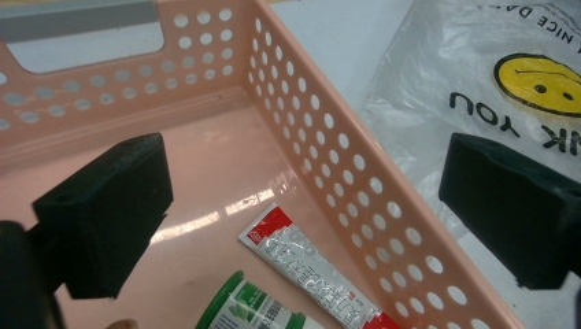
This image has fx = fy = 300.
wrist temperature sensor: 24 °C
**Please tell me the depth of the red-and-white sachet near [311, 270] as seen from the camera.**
17.8 centimetres

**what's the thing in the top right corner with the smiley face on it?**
It's a translucent plastic bag with a printed smiley.

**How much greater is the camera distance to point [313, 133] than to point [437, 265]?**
5.3 centimetres

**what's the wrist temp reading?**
24 °C

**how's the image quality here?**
Somewhat dim and soft, with glare on the basket floor.

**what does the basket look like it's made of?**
It looks like molded pink plastic.

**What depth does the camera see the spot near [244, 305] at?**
14.2 centimetres

